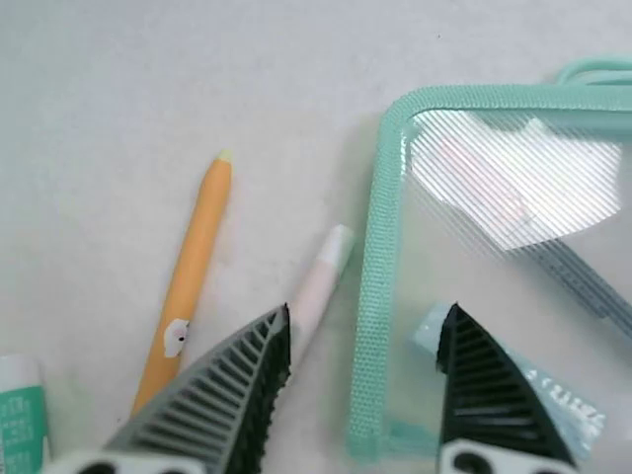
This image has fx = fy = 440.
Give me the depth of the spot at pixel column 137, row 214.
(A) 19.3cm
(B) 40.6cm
(A)
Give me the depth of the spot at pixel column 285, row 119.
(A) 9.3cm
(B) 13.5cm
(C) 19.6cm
(C)
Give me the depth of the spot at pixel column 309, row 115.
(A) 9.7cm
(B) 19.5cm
(B)
